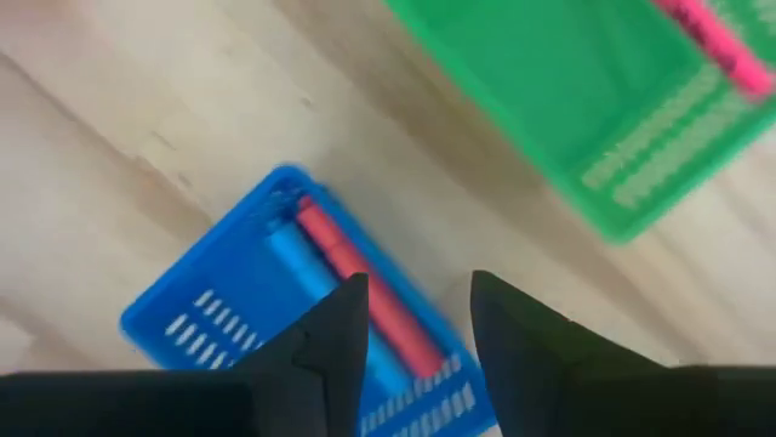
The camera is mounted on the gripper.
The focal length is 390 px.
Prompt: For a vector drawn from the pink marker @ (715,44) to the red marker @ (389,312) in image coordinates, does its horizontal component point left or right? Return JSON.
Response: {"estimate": "left"}

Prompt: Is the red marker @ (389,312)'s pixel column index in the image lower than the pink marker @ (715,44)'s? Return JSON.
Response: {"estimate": "yes"}

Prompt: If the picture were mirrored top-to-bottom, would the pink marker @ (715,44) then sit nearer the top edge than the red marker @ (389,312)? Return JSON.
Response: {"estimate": "no"}

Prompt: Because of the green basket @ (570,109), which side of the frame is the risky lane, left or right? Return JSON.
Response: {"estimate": "right"}

